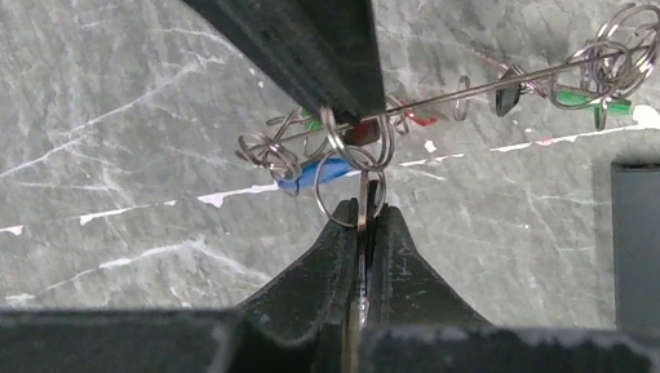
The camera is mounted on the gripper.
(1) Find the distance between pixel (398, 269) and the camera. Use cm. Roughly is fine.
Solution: 10 cm
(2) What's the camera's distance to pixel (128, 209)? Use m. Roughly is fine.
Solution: 0.45 m
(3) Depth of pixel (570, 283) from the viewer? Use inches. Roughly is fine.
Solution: 13 in
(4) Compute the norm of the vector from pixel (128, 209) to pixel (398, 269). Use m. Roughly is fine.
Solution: 0.38 m
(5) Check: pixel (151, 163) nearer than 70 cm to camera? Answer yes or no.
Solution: Yes
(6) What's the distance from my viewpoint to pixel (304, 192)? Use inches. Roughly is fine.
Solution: 15 in
